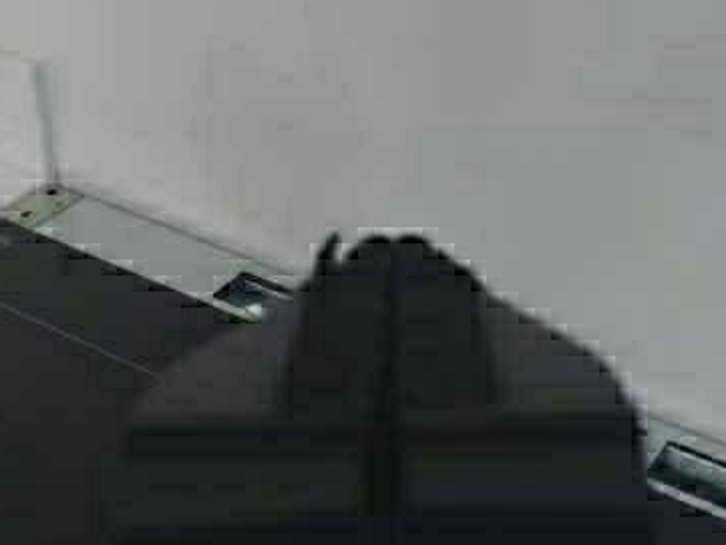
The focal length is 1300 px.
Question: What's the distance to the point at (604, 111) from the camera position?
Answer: roughly 71.4cm

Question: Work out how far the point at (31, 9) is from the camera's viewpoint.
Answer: roughly 95.3cm

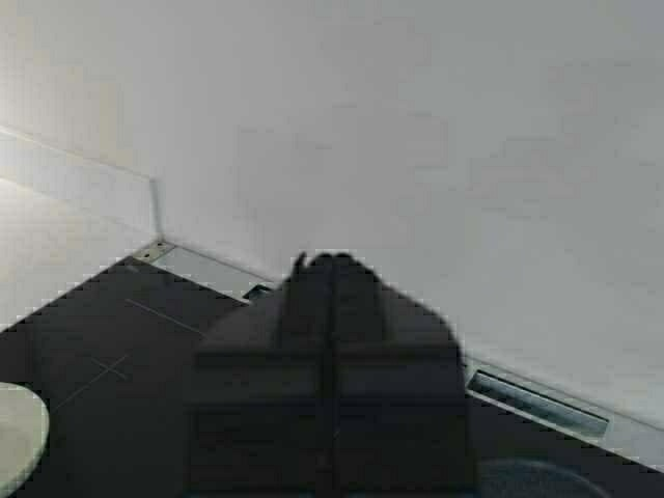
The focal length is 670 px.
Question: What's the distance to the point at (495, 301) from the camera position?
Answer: roughly 75.4cm

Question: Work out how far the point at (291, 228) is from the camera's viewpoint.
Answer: roughly 87.1cm

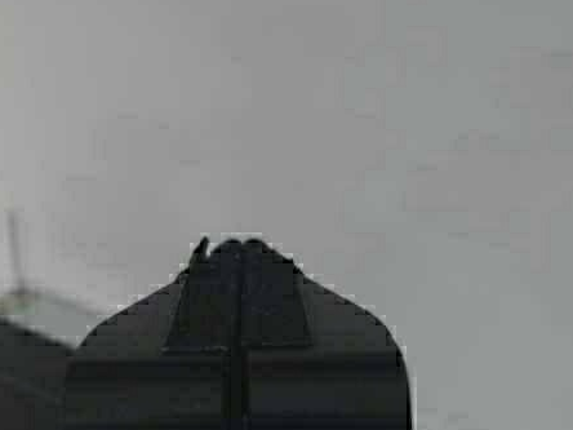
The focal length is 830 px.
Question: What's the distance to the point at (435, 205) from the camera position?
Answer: roughly 69.4cm

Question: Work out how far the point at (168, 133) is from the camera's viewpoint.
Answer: roughly 80.7cm

